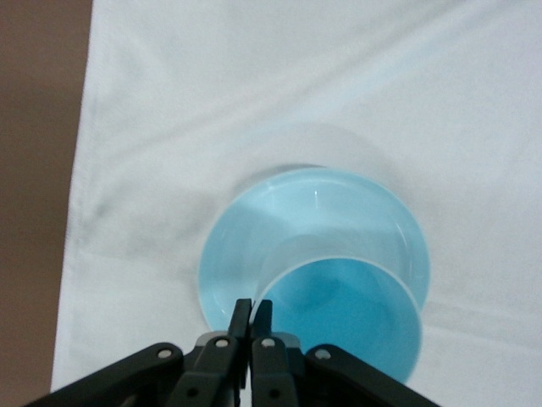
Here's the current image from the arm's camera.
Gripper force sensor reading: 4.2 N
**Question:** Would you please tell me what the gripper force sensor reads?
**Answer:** The gripper force sensor reads 4.2 N.

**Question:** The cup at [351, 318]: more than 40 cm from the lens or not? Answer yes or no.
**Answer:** No.

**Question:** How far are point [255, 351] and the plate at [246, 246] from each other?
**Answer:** Approximately 15.2 cm.

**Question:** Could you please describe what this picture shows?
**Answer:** A black gripper is at the rim of a light blue cup above a light blue plate, which rests on a white cloth with a brown surface visible at the left.

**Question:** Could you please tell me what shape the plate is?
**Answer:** The plate is round.

